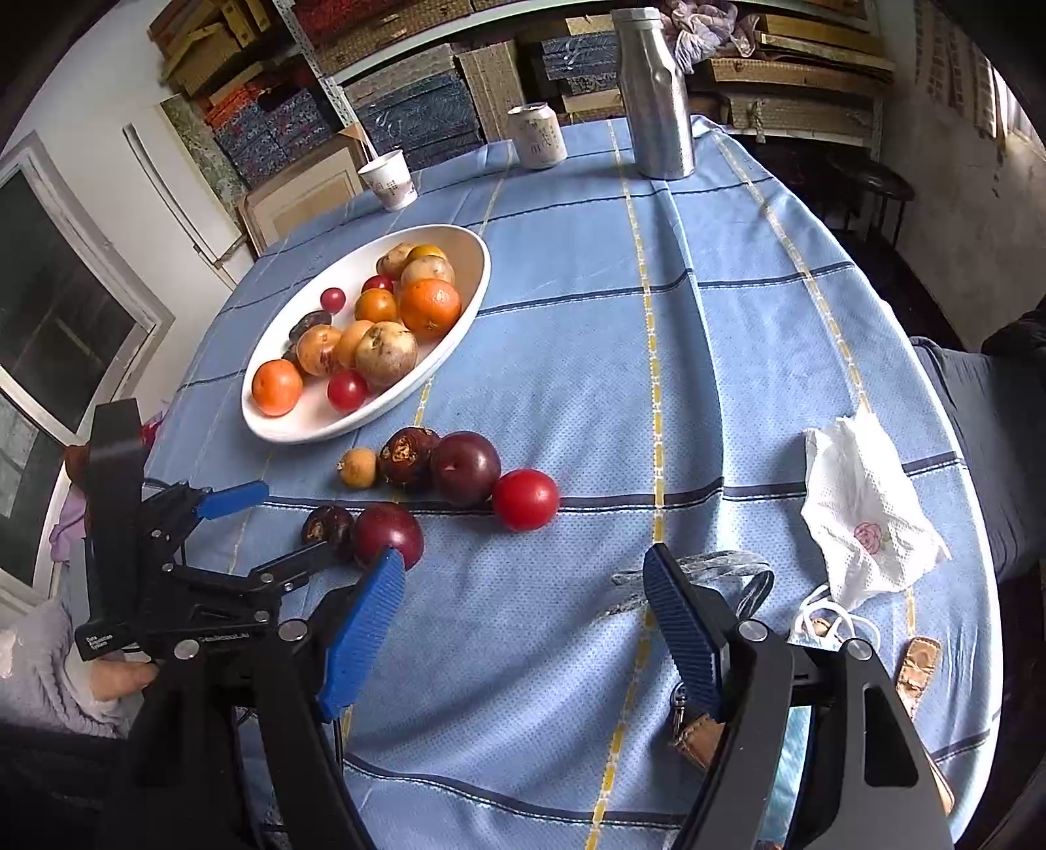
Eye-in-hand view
**Question:** Could you tell me whether the glossy red tomato at [525, 499] would fit into a gap 5 centimetres wide? (yes/no)
**Answer:** yes

